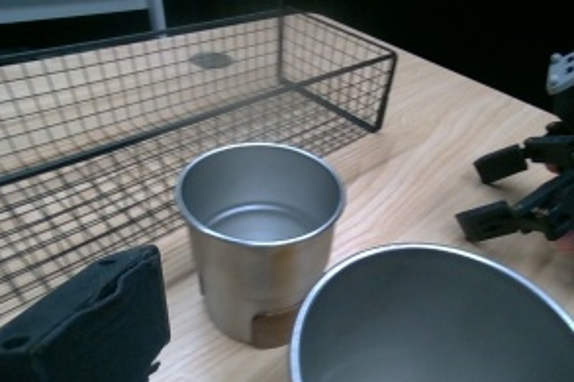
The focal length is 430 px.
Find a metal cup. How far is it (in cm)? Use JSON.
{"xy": [259, 192], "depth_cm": 24.5}
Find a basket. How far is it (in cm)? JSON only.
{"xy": [61, 132], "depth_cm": 35.1}
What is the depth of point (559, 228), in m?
0.262
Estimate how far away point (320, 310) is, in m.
0.130
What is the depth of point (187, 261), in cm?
27.1
